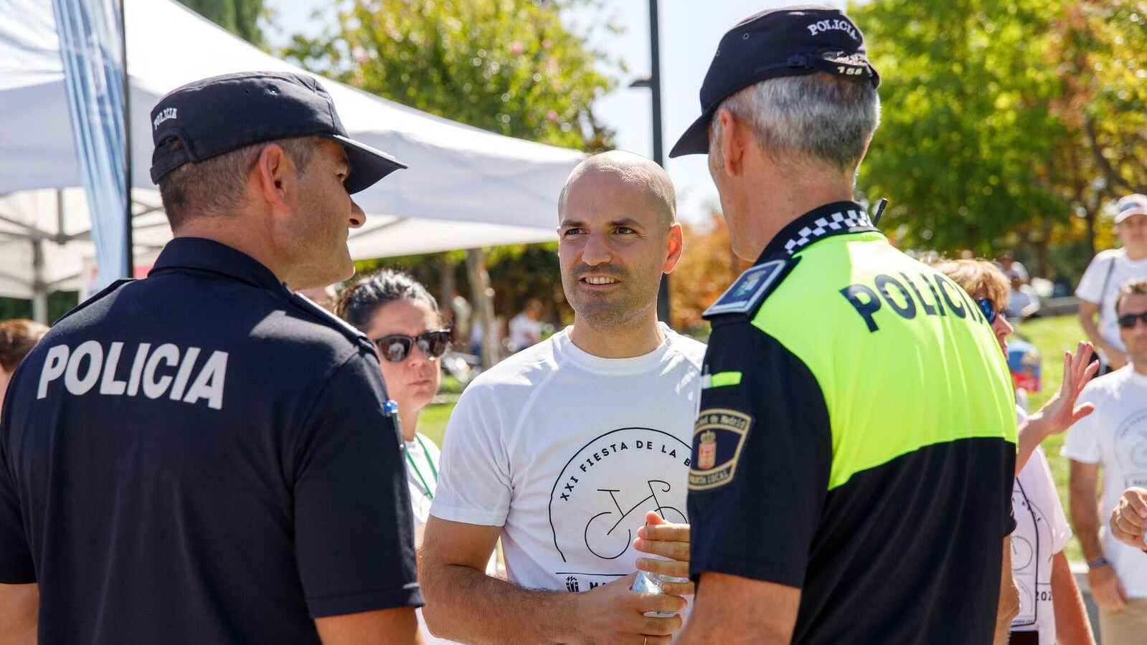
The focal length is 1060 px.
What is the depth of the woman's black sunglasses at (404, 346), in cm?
359.6
